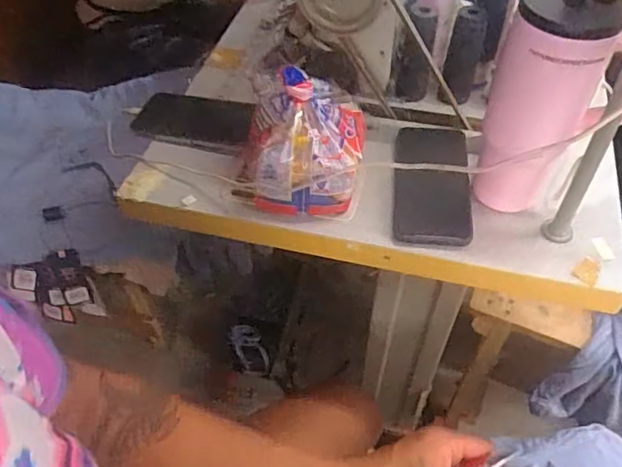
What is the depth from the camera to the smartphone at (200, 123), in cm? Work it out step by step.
Opposite edges: (135, 116), (249, 132)
Actual size parallel to the image plane ≈ 14.1 cm
Apparent size = sqrt((249 - 135)^2 + (132 - 116)^2) = 115 px
Focal length ≈ 550 px
Depth = focal length * actual size / apparent size = 550 * 14.1 / 115 = 67.4 cm
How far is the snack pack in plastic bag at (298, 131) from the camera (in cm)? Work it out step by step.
Opposite edges: (300, 67), (263, 211)
Actual size parallel to the image plane ≈ 15.4 cm
Apparent size = sqrt((300 - 263)^2 + (211 - 67)^2) = 149 px
Depth = focal length * actual size / apparent size = 550 * 15.4 / 149 = 56.8 cm
